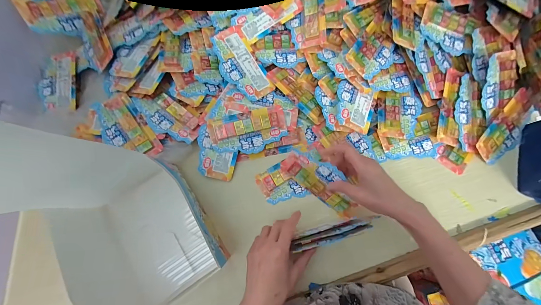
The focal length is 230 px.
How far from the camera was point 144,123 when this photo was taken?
0.44 m

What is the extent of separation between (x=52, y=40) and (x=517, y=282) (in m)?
1.09

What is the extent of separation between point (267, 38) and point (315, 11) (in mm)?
105

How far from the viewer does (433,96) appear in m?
0.44

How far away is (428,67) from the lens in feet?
1.44

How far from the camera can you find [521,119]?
0.43m

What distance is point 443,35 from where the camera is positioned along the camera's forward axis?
0.43m

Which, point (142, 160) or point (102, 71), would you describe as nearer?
point (142, 160)

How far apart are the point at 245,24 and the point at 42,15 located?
39.9 cm

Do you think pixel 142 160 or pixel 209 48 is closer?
pixel 142 160

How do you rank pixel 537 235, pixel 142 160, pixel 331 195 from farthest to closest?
pixel 537 235 → pixel 331 195 → pixel 142 160

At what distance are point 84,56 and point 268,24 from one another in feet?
1.29

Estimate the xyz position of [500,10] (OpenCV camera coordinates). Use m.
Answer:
(0.423, -0.261, 0.421)

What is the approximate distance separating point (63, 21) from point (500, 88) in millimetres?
862

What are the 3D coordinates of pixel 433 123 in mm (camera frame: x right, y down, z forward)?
(313, -55, 438)

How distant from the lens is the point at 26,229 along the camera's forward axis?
41.3 cm

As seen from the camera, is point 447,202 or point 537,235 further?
point 537,235

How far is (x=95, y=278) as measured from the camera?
348 mm

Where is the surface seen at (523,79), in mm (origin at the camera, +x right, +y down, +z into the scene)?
(486, -140, 440)

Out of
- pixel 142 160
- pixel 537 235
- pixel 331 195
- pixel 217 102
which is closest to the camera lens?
pixel 142 160

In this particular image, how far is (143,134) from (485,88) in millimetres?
628

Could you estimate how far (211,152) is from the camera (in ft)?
1.42

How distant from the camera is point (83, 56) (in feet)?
1.59
